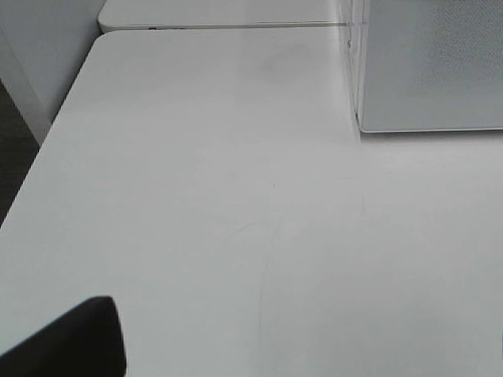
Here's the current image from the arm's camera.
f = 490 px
Please give the horizontal and the vertical move that line up the jaws with the microwave located at column 443, row 62. Answer in m.
Answer: That's 0.125 meters to the right and 0.039 meters up.
Ignoring left-right and up-down, how far ahead of the fingers along the approach axis is the microwave located at column 443, row 62 in m?
Answer: Estimated 0.381 meters.
